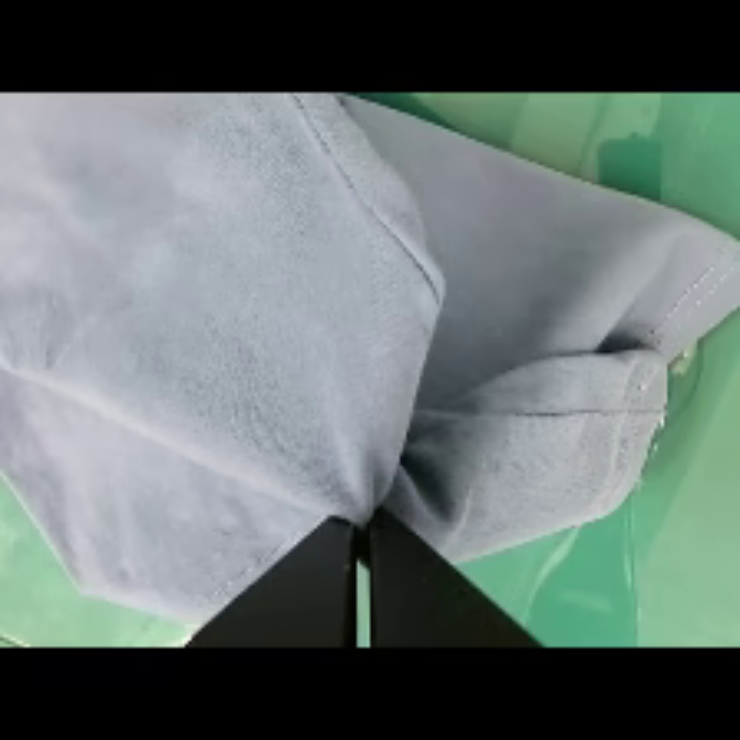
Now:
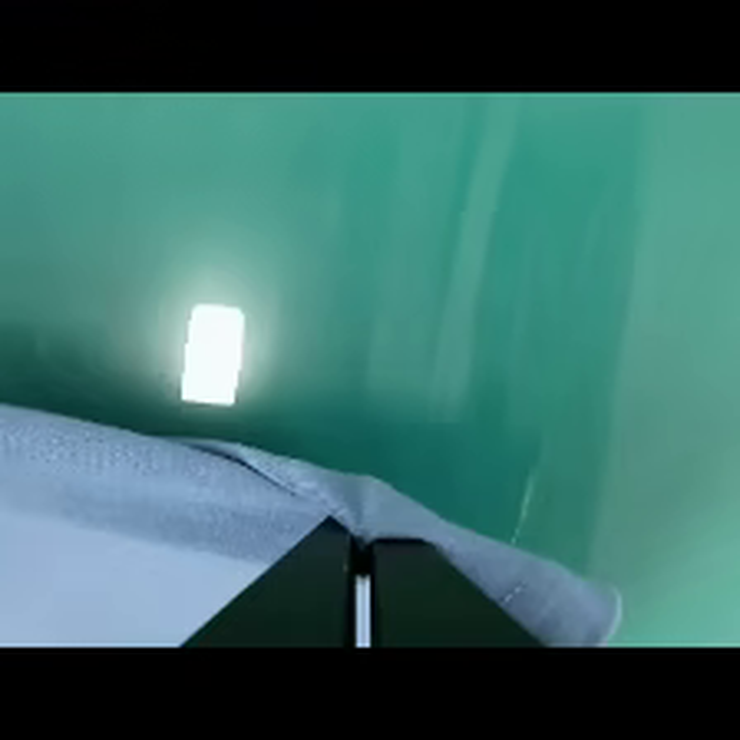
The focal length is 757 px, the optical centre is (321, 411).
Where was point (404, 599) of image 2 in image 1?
on the gripper
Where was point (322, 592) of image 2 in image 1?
on the gripper
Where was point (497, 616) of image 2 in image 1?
on the gripper
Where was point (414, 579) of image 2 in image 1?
on the gripper
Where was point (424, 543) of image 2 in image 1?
on the gripper
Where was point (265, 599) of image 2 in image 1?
on the gripper
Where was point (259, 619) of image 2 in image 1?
on the gripper
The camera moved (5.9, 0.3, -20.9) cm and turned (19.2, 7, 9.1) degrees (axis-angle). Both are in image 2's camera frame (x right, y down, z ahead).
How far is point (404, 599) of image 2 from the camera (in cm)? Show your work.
In image 1: it moves with the camera, so can't triangulate
Estimated depth ≈ 12.5 cm
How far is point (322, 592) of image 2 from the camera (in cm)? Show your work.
In image 1: it moves with the camera, so can't triangulate
Estimated depth ≈ 12.3 cm
